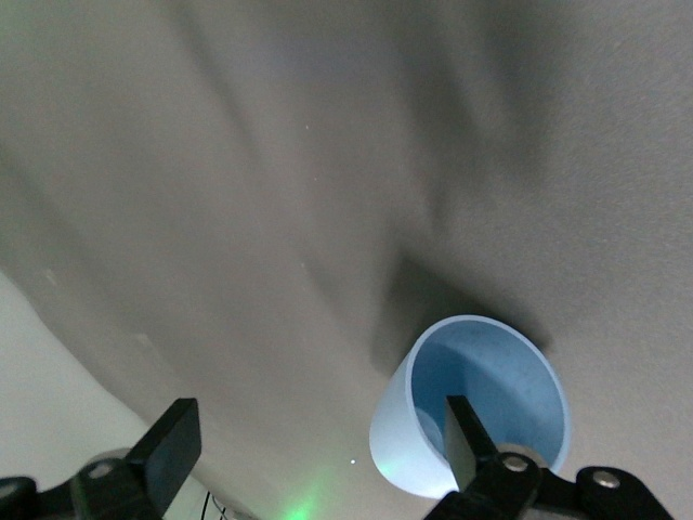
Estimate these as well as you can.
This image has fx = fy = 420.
Q1. Depth ordering question: the spot at pixel 352,497 in front of the spot at pixel 588,329 relative to the camera?
A: No
B: Yes
A1. A: No

Q2. Depth ordering question: the spot at pixel 501,178 in front of the spot at pixel 173,306 relative to the camera?
A: Yes
B: No
A2. A: Yes

Q3. Depth ordering question: the spot at pixel 272,52 in front of the spot at pixel 350,436 relative to the camera?
A: Yes
B: No
A3. A: Yes

Q4. Estimate the camera's range to the spot at pixel 426,49.
A: 15.2 centimetres
B: 29.0 centimetres
C: 8.0 centimetres
A4. A: 15.2 centimetres

